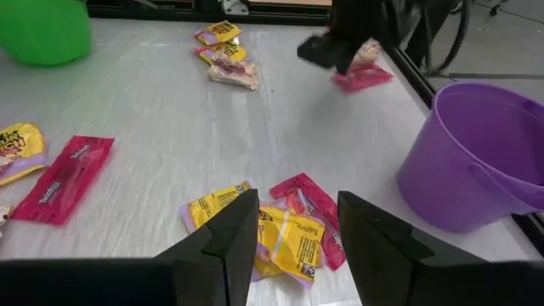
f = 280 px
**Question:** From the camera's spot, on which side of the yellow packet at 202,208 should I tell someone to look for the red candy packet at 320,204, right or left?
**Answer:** Right

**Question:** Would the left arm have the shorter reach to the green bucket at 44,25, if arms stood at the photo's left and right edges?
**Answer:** Yes

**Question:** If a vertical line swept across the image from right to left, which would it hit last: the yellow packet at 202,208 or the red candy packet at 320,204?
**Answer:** The yellow packet

